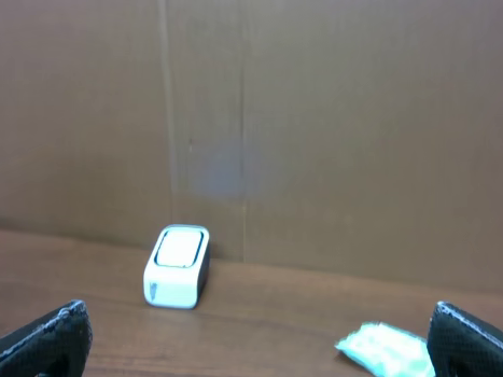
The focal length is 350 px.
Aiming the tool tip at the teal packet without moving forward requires 17 cm right and 31 cm down.
